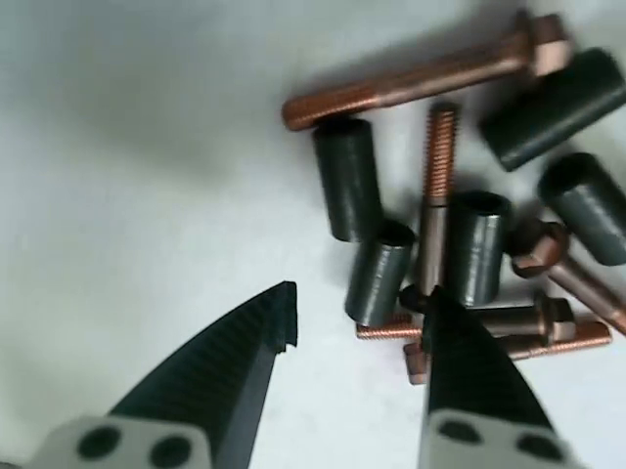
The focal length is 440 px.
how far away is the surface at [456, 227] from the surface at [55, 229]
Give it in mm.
Roughly 140 millimetres in a straight line.

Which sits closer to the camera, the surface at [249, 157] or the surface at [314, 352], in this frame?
That would be the surface at [249, 157].

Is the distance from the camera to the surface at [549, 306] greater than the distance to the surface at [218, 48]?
Yep.

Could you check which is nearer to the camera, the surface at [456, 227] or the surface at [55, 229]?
The closer one is the surface at [456, 227].

